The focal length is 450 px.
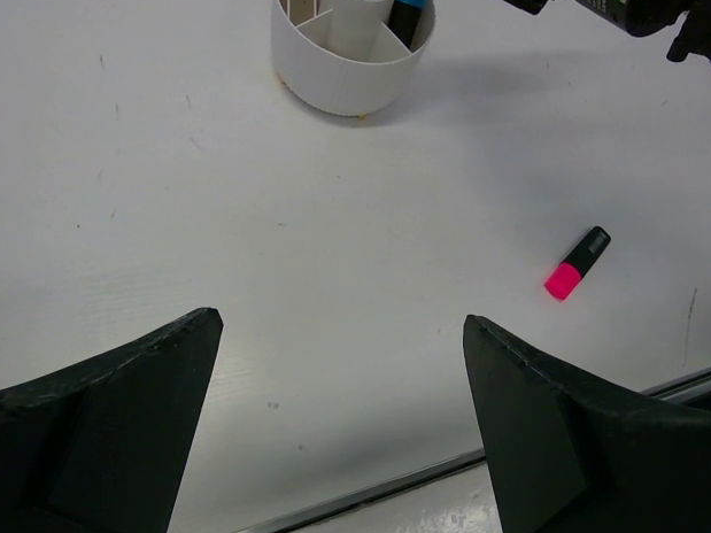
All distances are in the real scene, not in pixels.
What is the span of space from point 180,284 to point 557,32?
0.57 m

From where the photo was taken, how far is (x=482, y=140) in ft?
1.66

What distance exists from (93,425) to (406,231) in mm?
384

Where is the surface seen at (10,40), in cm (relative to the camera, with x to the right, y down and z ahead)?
(-31.4, -20.6, 41.1)

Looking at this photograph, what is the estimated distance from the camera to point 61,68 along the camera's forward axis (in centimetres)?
41.5

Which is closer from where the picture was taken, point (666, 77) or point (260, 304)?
point (260, 304)

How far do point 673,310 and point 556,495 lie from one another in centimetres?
52.6

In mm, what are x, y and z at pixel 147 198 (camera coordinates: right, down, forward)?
(-183, -60, 396)

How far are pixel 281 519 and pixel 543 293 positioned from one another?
325 millimetres

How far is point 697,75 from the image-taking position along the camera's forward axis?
634 millimetres

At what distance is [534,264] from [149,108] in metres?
0.41

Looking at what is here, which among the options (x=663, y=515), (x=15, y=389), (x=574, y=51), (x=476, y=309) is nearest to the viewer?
(x=663, y=515)

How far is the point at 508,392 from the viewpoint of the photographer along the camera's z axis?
10.4 cm

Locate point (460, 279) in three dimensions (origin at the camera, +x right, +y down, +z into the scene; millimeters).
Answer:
(103, 13, 445)

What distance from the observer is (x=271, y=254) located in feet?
1.34

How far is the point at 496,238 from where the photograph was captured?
0.47m

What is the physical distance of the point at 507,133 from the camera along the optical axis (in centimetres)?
51.7

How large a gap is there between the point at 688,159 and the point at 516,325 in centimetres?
36.1

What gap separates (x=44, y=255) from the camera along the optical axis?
0.36 metres

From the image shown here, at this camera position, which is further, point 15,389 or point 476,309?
point 476,309

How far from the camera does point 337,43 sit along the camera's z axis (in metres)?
0.41

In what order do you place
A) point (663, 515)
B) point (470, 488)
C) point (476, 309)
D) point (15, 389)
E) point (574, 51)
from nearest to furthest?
point (663, 515)
point (15, 389)
point (470, 488)
point (476, 309)
point (574, 51)
